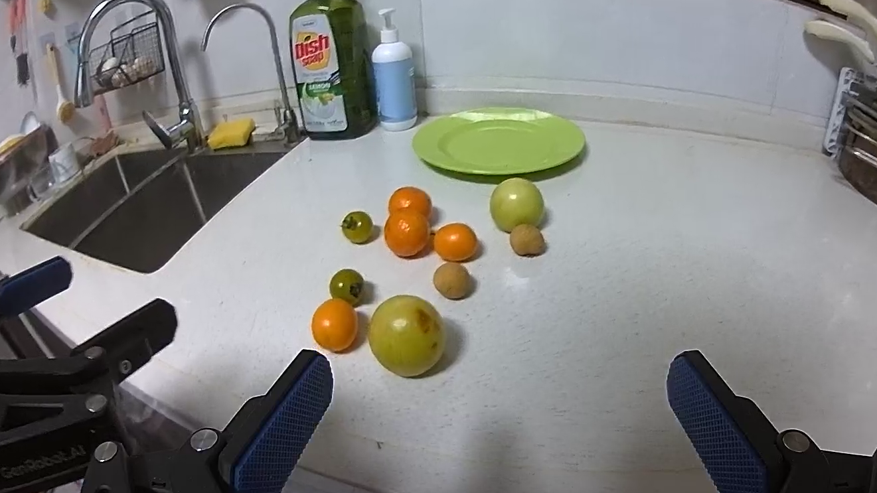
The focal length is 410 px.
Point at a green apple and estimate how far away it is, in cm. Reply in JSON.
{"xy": [516, 204], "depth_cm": 35.6}
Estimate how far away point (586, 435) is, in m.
0.212
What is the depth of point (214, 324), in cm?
27.5
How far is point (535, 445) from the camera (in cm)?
20.8
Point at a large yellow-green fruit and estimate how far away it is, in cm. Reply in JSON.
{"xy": [406, 336], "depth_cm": 22.6}
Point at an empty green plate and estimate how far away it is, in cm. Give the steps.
Pixel: (499, 141)
Edges: (412, 150), (585, 138)
Apparent span = sqrt((585 - 412)^2 + (150 - 138)^2) = 173 px
True span: about 22.1 cm
Depth = focal length * true span / apparent span = 410 * 22.1 / 173 = 52.4 cm
